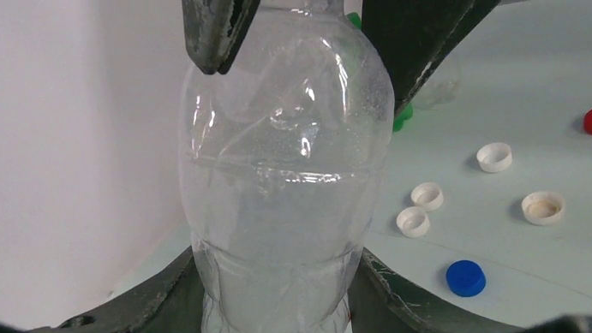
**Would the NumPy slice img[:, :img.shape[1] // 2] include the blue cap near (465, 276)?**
no

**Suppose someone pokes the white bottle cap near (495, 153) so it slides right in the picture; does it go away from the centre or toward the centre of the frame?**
away from the centre

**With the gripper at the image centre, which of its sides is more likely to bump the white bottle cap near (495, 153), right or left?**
right

